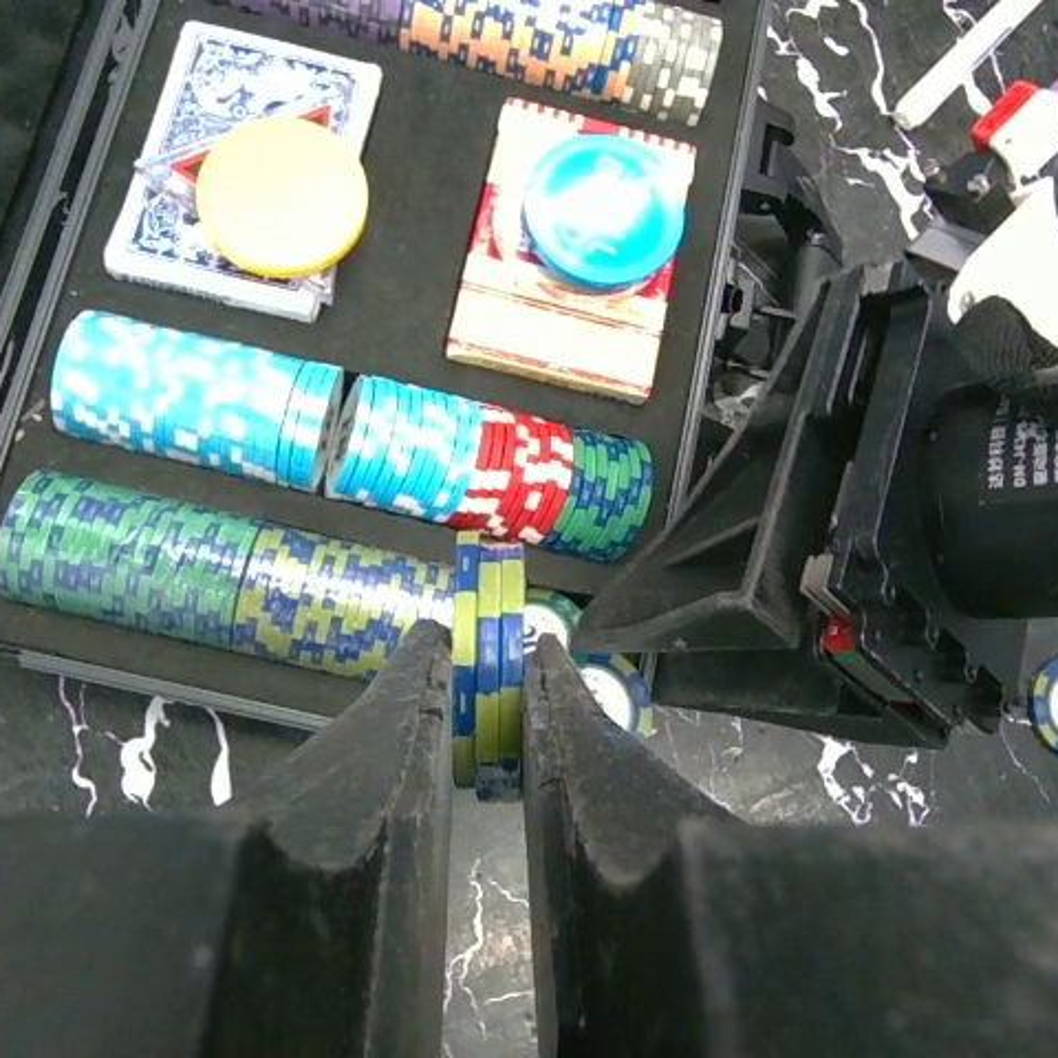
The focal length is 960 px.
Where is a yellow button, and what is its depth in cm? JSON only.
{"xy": [283, 192], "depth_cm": 28.0}
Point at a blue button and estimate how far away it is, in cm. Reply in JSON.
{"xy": [600, 214], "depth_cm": 28.8}
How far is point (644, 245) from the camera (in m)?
0.288
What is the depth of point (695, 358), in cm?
31.1
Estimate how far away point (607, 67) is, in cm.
31.5
